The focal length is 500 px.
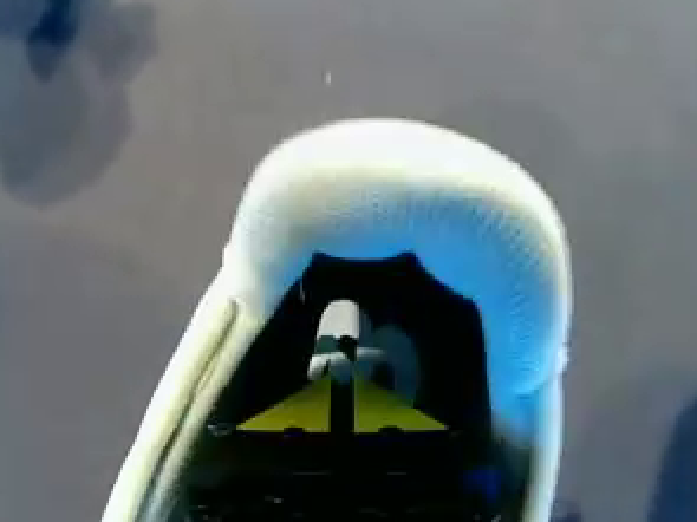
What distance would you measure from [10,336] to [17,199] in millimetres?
60

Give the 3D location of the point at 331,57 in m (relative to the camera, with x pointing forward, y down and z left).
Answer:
(0.203, -0.088, 0.007)

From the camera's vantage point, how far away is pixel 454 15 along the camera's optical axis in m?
0.213

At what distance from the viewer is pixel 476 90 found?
199mm

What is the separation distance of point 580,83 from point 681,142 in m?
0.059

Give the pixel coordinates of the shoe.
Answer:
(407, 209)

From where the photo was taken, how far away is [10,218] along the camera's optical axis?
17.8cm

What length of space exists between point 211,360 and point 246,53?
0.166 m

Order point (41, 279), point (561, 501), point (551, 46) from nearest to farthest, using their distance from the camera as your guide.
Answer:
point (561, 501) → point (41, 279) → point (551, 46)

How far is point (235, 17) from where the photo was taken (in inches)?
8.29

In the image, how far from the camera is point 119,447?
0.152 meters

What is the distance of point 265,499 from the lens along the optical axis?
2.93 inches

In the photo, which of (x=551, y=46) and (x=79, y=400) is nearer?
(x=79, y=400)

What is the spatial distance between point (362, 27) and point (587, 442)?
0.198m

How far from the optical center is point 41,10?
0.216 m

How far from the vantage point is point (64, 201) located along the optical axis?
18.0cm

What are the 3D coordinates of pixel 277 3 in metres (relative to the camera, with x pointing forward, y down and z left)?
(0.214, -0.122, 0.034)

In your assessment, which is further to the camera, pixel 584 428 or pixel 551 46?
pixel 551 46
